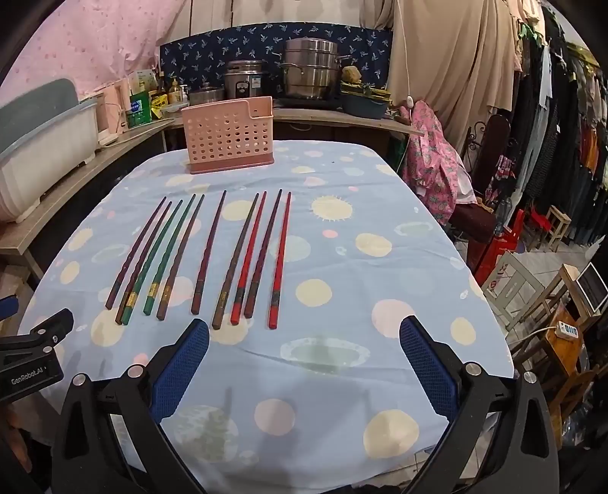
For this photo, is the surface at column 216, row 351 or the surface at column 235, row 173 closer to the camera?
surface at column 216, row 351
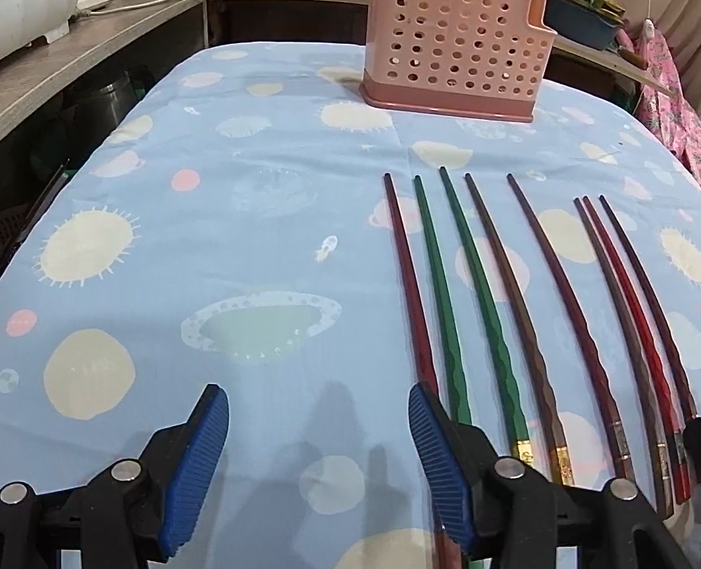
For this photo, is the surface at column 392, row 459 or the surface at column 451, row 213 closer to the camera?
surface at column 392, row 459
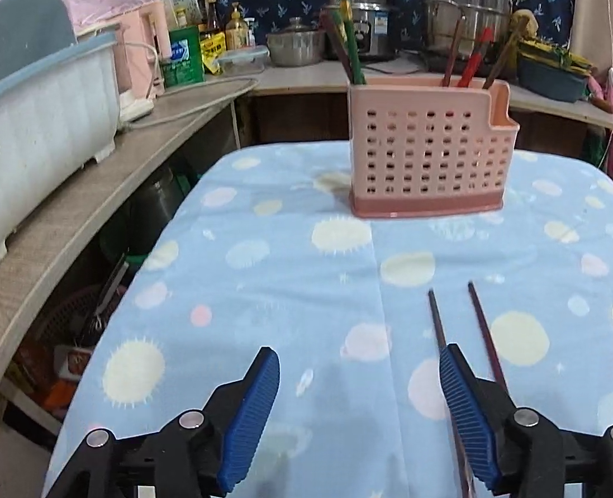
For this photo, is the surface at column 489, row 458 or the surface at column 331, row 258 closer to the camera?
surface at column 489, row 458
